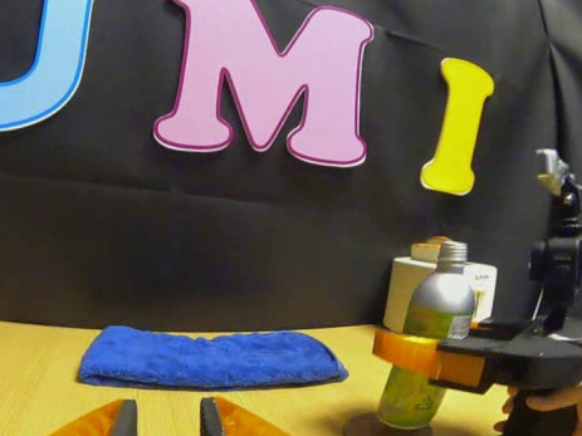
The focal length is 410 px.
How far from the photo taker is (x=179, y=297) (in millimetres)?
608

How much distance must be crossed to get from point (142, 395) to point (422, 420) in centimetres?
30.8

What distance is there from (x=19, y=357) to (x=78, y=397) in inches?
5.74

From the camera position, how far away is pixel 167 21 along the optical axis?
0.526m

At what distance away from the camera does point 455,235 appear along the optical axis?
2.638 ft

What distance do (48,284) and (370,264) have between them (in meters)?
0.558

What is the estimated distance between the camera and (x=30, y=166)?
0.474 m

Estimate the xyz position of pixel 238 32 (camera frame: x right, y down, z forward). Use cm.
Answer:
(-6.4, -33.0, 57.0)

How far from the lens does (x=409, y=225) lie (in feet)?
2.477

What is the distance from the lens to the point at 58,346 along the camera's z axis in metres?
0.493

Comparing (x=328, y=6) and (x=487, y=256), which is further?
(x=487, y=256)

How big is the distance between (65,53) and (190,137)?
23.3 centimetres

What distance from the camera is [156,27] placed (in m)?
0.520

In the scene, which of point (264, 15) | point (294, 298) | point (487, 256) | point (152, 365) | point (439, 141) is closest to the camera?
point (152, 365)

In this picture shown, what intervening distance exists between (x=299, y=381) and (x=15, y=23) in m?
0.693

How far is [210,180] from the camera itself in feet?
1.937

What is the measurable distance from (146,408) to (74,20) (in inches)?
23.45

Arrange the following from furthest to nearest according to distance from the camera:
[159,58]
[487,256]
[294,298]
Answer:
[487,256] > [294,298] > [159,58]

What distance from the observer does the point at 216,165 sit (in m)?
0.590

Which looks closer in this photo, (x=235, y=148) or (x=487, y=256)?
(x=235, y=148)

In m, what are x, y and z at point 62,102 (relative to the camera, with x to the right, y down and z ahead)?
(-0.306, -0.188, 0.470)

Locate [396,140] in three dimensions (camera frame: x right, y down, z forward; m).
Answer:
(0.200, -0.157, 0.715)
